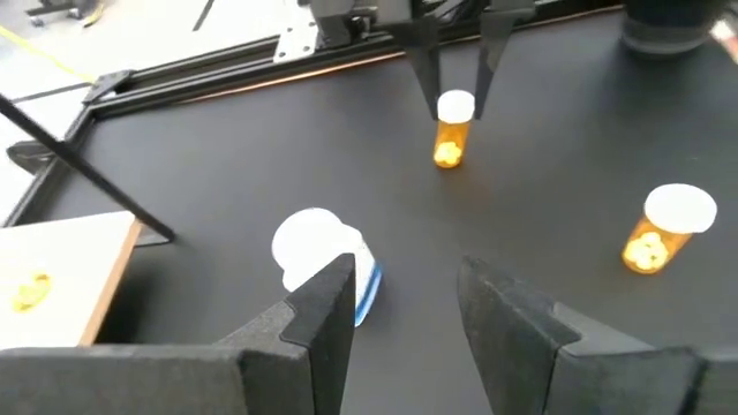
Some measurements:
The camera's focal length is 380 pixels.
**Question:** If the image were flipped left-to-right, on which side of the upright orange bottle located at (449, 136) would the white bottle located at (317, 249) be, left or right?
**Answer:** right

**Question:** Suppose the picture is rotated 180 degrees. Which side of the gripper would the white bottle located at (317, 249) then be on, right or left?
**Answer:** right

